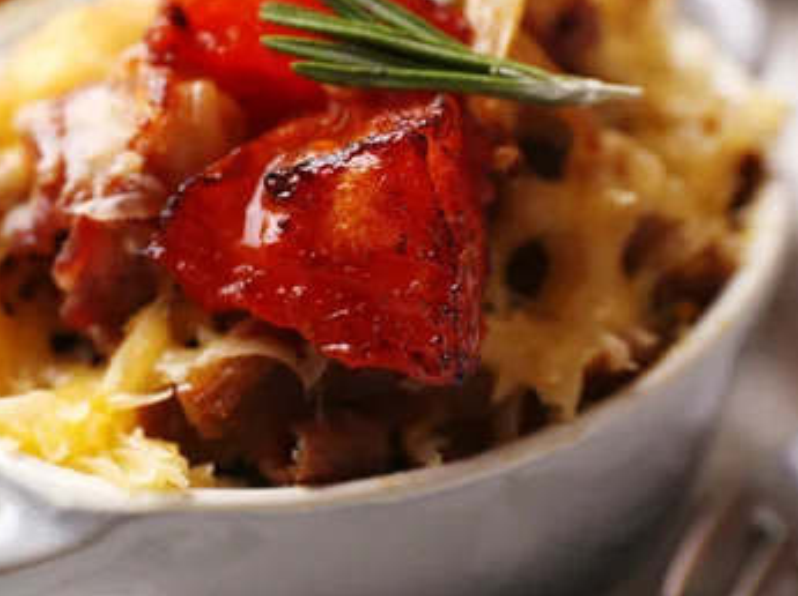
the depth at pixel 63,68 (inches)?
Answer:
12.4
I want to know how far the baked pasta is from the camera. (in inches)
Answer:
10.8
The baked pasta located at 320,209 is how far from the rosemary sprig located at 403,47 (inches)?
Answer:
1.0
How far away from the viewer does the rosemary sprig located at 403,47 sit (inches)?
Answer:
11.3
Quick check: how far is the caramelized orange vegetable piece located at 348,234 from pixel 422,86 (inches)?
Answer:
0.9
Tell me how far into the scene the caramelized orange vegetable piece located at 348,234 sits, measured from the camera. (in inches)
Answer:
10.7
